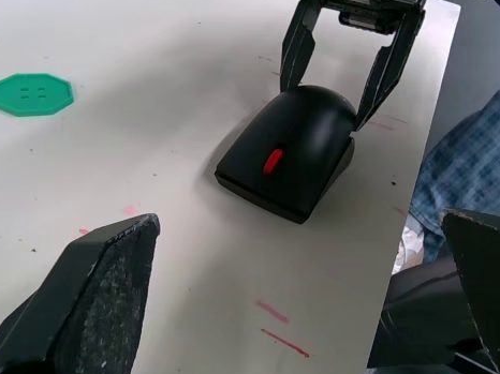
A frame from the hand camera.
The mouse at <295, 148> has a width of 6.2 cm.
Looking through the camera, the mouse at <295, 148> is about 23.9 cm away.
